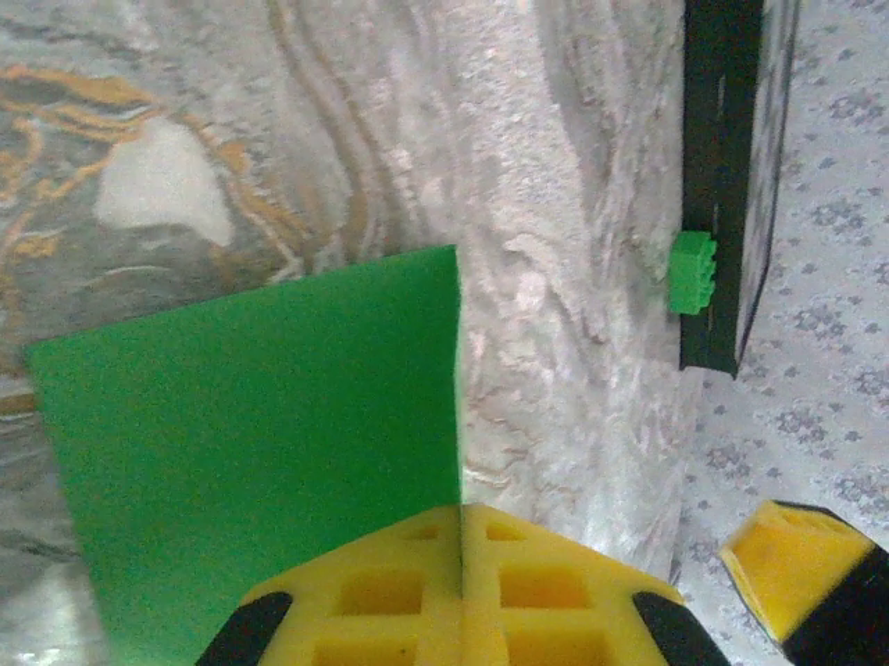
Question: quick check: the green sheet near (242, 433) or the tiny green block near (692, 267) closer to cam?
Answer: the green sheet

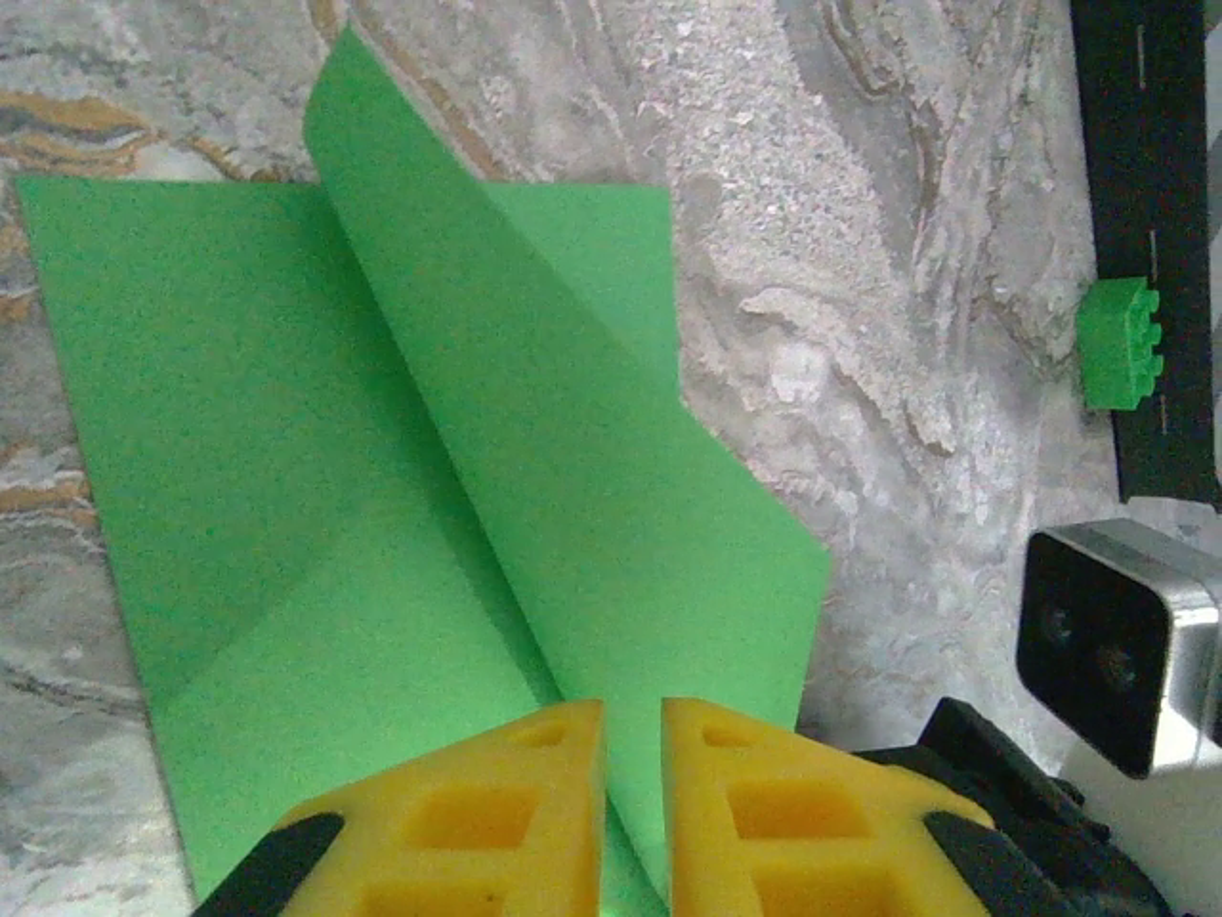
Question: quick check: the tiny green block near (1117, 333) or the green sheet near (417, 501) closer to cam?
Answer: the green sheet

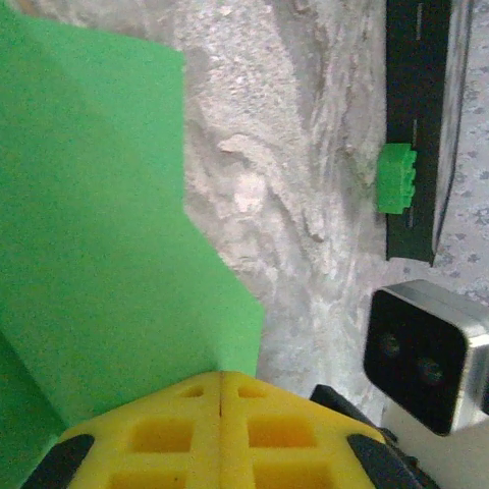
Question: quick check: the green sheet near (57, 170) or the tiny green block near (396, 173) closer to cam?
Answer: the green sheet

